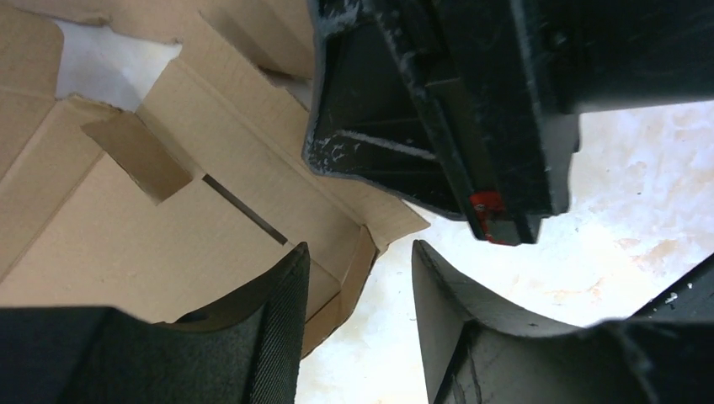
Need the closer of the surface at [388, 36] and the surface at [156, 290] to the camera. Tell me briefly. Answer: Looks like the surface at [388, 36].
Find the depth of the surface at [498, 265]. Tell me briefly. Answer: It's 201 mm away.
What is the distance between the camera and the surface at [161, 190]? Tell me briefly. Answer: About 153 mm.
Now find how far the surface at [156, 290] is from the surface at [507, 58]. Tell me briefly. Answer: About 204 mm, straight-line.
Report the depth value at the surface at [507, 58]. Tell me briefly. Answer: Roughly 52 mm.
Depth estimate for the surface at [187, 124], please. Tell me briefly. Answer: Roughly 169 mm from the viewpoint.
